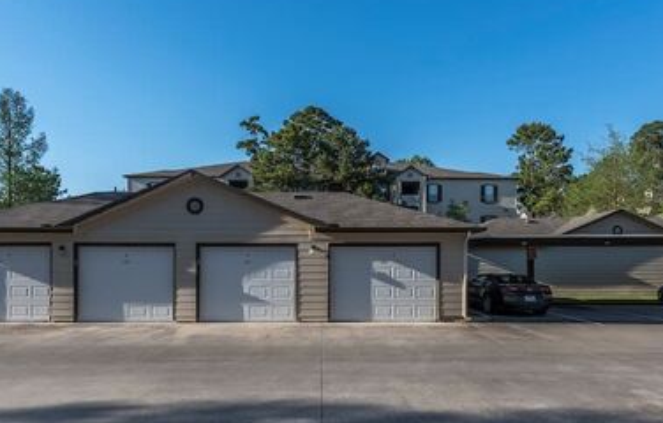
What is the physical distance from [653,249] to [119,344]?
86.8 ft

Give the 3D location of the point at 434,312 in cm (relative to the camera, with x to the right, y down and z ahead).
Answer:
(309, 308, 1662)

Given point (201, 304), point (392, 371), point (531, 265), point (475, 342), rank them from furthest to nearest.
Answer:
point (531, 265) > point (201, 304) > point (475, 342) > point (392, 371)

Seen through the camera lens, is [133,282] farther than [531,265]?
No

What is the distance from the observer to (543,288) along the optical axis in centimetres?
1898

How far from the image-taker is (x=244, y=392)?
7.64 m

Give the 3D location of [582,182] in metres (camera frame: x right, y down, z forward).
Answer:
(19.20, -2.09, 43.47)

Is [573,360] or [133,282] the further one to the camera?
[133,282]

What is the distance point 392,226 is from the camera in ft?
54.3

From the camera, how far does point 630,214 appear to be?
28953 mm

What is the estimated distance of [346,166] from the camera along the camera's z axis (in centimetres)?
4155

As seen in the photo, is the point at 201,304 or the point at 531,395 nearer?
the point at 531,395

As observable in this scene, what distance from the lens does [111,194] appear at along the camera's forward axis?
2130 cm

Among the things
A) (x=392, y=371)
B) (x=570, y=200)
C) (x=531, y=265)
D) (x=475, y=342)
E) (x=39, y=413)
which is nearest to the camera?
(x=39, y=413)

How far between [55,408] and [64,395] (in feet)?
2.24

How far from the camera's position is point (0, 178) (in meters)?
34.1

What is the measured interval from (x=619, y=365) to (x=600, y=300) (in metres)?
16.7

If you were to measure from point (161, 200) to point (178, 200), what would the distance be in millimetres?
536

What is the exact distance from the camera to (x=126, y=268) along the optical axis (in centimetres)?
1628

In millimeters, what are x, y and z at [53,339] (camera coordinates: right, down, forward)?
(-6530, 3021, 12755)

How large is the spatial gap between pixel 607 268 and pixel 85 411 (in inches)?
1089

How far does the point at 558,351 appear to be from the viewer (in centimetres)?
1122

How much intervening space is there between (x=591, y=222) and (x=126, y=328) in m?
23.1
